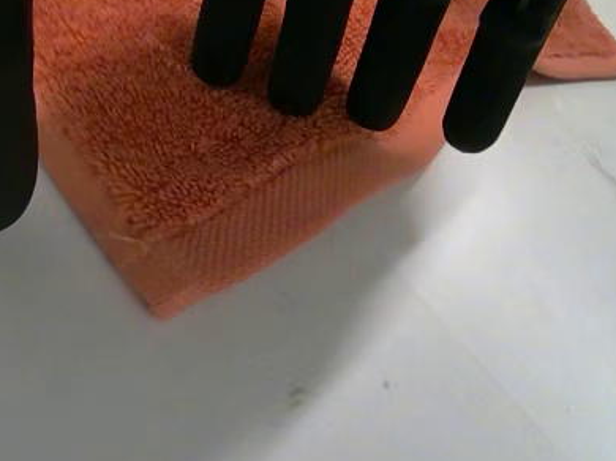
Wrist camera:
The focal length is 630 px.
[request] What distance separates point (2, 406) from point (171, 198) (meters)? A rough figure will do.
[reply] 0.05 meters
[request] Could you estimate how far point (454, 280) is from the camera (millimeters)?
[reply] 175 millimeters
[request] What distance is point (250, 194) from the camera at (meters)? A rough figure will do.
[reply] 0.14 meters
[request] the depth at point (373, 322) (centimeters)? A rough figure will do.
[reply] 15 centimeters
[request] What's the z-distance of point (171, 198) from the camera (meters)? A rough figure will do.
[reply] 0.13 meters
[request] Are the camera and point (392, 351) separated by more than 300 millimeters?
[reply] nope
